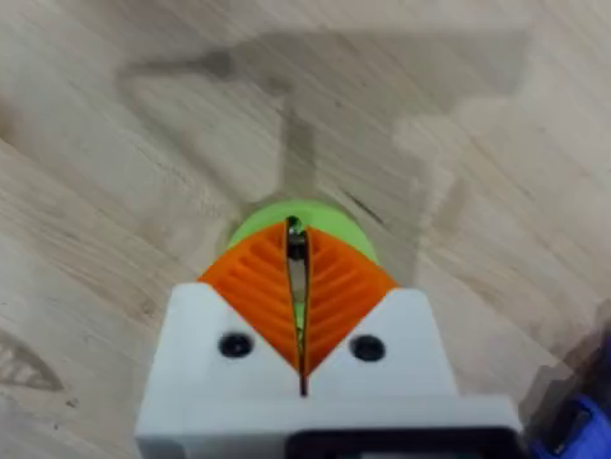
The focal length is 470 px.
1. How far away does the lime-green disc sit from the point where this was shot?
~24.6 cm
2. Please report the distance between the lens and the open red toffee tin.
Open red toffee tin not visible
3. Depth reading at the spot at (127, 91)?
~23.9 cm
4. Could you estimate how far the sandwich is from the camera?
Not visible
